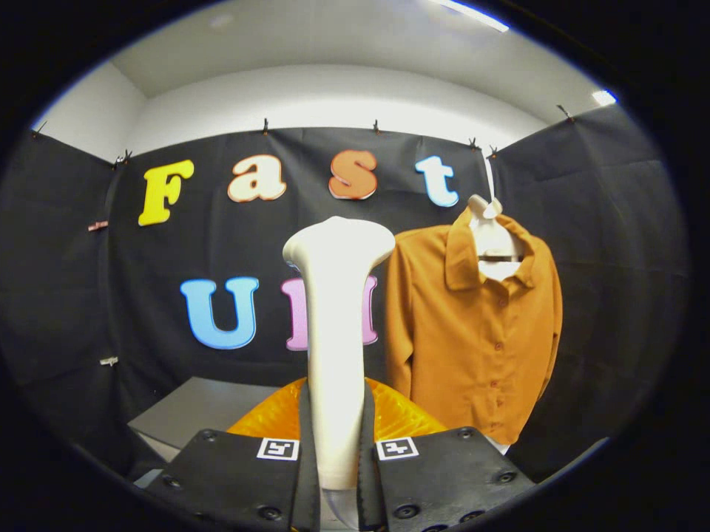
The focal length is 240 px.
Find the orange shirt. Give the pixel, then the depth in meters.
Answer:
(470,332), 0.378 meters

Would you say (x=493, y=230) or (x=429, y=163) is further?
(x=429, y=163)

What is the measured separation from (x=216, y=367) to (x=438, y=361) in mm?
846

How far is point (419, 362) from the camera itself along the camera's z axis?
0.37 metres

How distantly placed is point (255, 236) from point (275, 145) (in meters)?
0.46

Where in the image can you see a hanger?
(495, 236)

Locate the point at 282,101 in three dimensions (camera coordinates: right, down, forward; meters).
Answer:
(-0.334, -0.947, 0.892)

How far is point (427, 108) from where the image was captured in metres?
1.06

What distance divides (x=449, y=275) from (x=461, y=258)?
0.133ft

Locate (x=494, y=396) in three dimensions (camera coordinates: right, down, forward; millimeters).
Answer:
(290, 296, 360)

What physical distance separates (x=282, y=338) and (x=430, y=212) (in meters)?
0.85

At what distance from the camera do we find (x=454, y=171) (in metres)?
1.05

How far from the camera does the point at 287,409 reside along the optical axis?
0.09m

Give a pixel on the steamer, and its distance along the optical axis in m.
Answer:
(336, 325), 0.119 m

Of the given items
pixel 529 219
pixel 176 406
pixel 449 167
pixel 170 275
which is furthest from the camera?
pixel 449 167

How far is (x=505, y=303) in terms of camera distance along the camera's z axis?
38.9 cm

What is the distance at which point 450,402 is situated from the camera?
35.1 centimetres

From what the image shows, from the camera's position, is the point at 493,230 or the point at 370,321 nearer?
the point at 493,230

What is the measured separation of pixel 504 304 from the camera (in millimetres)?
388

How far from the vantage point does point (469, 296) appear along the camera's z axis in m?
0.39
